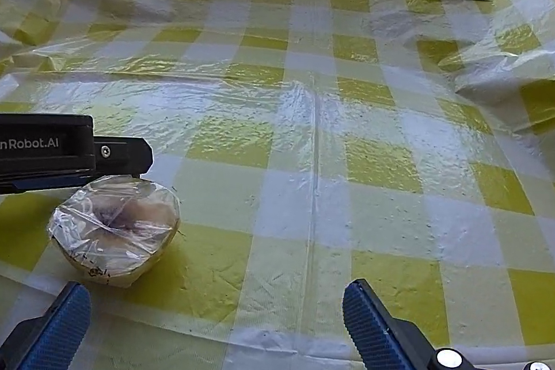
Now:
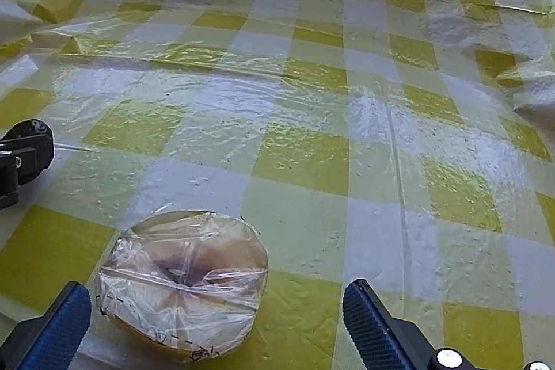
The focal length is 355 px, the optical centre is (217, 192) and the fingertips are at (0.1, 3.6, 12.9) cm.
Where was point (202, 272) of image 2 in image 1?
[125, 220]
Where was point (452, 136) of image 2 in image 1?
[380, 116]
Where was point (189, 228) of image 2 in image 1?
[129, 189]
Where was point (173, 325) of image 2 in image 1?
[89, 250]
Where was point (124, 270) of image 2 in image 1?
[73, 209]
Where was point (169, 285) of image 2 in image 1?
[98, 224]
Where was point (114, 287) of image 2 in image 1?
[61, 219]
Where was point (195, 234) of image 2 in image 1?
[132, 194]
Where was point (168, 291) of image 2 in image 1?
[94, 228]
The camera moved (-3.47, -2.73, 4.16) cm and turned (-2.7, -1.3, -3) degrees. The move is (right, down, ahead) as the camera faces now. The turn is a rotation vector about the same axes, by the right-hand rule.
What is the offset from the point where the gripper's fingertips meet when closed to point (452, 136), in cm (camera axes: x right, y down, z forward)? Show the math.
Match in image 1: (380, 116)
Lens distortion: too large to triangulate
Depth by eye ≈ 23.8 cm
Right of the camera ≈ 18.9 cm
Down from the camera ≈ -4.5 cm
From the fingertips = (right, down, depth) - fingertips = (18.9, -4.5, 23.8) - (0.1, 3.6, 12.9) = (18.8, -8.1, 10.9) cm
Is that point where the fingertips would close? no
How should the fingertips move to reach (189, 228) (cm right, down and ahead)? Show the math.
Match in image 1: (129, 189)
Lens distortion: small
Corrected for the turn = (129, 189) rotated by (2.7, 1.3, 3) degrees = (138, 168)
Parallax in y = 168 - 228 = -60 px
Pixels from centre = 168 - 192 = -24 px
Depth = (focal length · move down - pixels from centre · move ahead) / parallax = (355 · (-2.73) - (-24) · 4.16) / (-60) = (-969.15 - (-99.84)) / (-60) = -869.31 / (-60) = 14.5 cm
Right of the camera = (x - centre x) · depth / focal length = (189 - 217) · 14.5 / 355 = -1.1 cm
Down from the camera = (y - centre y) · depth / focal length = (228 - 192) · 14.5 / 355 = 1.5 cm
From the fingertips = (right, down, depth) - fingertips = (-1.1, 1.5, 14.5) - (0.1, 3.6, 12.9) = (-1.2, -2.1, 1.6) cm
Is that point where the fingertips would close? no
